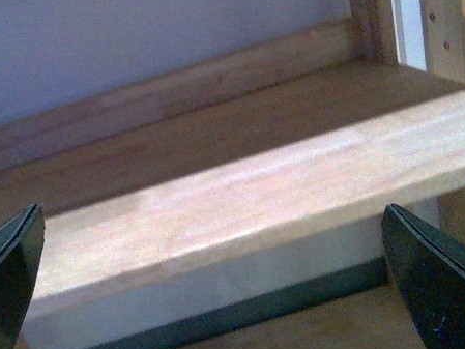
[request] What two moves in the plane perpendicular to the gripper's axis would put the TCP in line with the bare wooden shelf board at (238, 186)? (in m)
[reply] 0.045m right; 0.151m down
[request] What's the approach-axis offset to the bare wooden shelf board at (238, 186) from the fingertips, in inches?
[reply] approx. 8.1in
